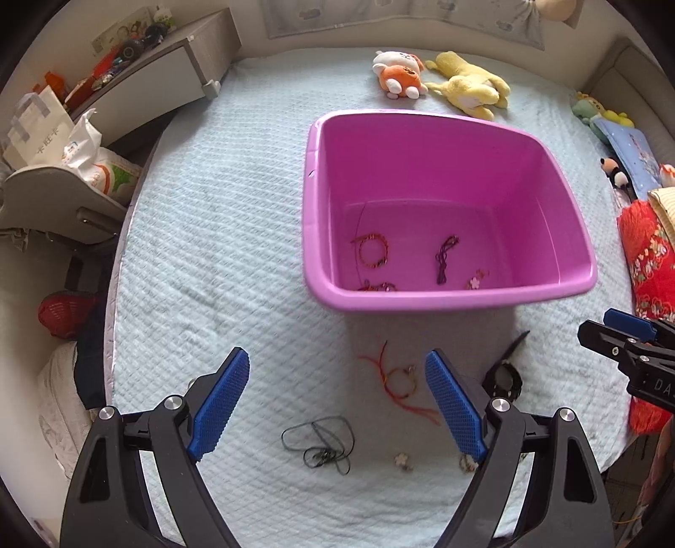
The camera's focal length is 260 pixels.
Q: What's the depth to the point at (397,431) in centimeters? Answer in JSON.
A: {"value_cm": 33.3}
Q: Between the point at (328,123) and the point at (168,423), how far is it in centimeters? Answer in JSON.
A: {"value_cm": 32.5}
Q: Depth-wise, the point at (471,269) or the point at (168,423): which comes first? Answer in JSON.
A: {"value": "point at (168,423)"}
